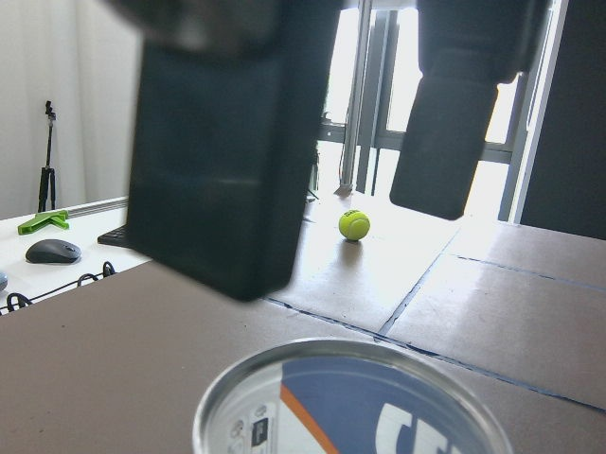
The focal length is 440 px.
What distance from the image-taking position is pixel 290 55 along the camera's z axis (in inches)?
3.15

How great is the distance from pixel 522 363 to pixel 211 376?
0.37 m

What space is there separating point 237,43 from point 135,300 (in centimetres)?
57.9

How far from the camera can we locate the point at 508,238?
106.0 cm

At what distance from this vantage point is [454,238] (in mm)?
1021

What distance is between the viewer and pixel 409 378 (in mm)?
484

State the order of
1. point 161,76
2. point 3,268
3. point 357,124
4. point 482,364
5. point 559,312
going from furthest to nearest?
point 357,124, point 3,268, point 559,312, point 482,364, point 161,76

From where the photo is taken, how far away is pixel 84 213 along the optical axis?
129.1 cm

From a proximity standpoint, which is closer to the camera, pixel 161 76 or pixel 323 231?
pixel 161 76

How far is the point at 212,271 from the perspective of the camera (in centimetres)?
9.4

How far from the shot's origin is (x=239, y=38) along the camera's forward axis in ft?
0.26

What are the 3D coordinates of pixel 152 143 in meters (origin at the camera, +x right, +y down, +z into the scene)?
(-0.034, -0.019, 0.099)

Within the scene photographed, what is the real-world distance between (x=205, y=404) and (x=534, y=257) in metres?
0.79

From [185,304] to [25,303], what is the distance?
0.22 m

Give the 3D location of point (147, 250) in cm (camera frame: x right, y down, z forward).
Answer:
(-3.7, 0.5, 10.3)

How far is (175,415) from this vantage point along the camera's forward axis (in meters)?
0.40

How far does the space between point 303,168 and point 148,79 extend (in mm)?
41

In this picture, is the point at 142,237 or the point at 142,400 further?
the point at 142,400

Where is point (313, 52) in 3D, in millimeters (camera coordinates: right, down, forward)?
(2, -33, 81)

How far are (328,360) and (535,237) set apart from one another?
2.659ft

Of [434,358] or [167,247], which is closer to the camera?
[167,247]

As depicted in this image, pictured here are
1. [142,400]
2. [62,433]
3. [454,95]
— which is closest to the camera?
[454,95]

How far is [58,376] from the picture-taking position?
43.6 centimetres
